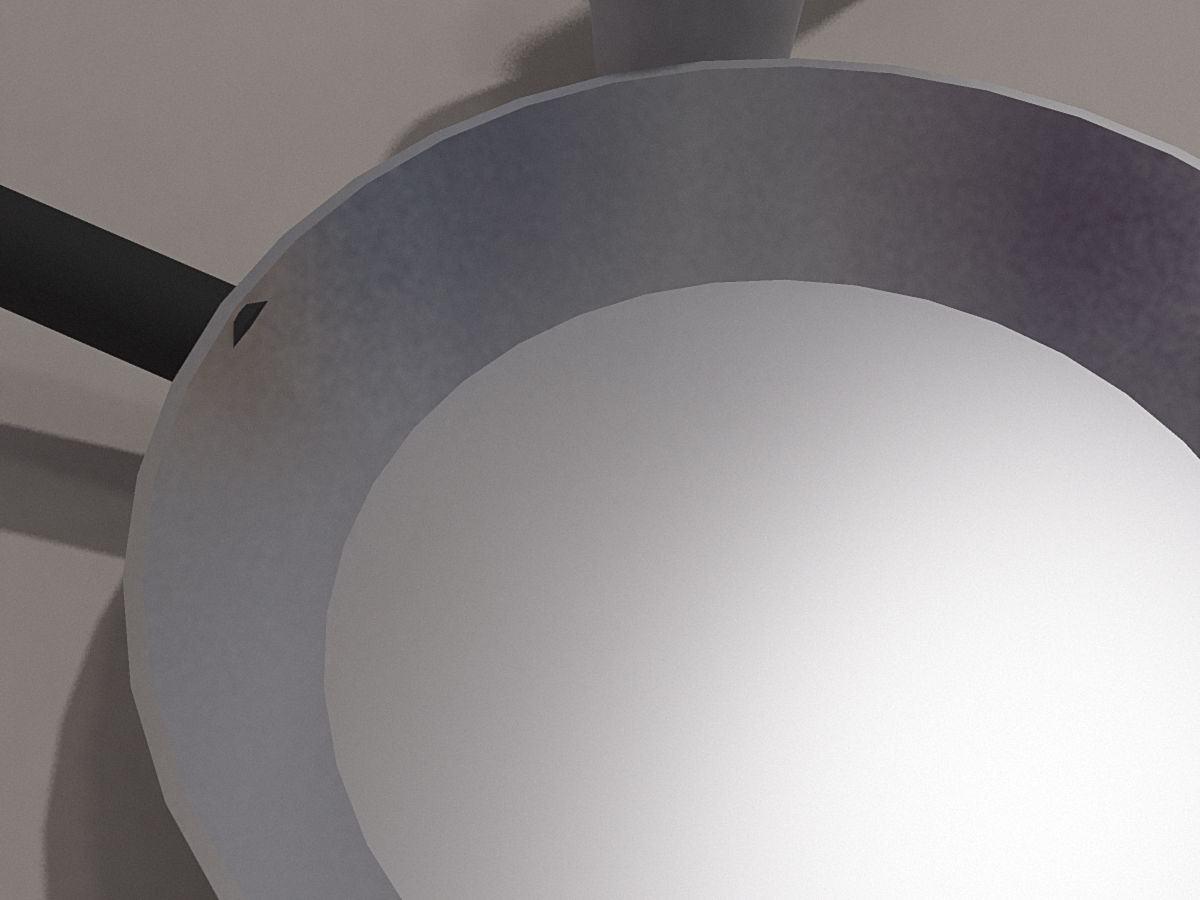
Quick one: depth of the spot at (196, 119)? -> 39.0 cm
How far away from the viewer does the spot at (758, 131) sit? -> 33.8 cm
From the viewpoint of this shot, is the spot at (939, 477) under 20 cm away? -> No
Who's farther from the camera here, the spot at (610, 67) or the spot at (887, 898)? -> The spot at (610, 67)
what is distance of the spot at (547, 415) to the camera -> 32.3 cm
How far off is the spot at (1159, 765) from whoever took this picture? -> 27.3 cm
